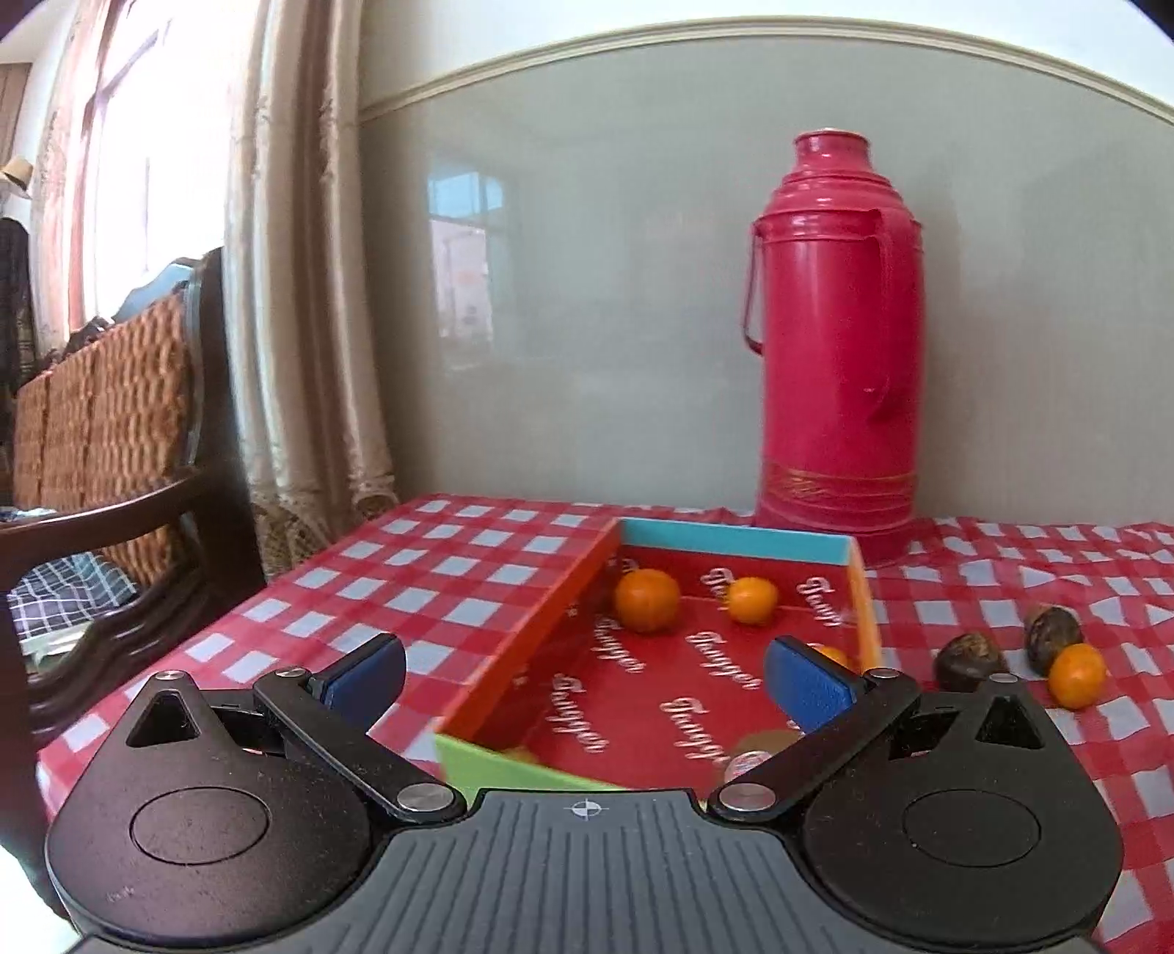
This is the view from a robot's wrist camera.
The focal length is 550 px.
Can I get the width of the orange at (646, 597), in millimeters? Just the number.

40

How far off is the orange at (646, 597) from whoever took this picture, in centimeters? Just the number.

33

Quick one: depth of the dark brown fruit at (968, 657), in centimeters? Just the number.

24

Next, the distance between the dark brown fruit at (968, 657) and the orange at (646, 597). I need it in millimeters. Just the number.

198

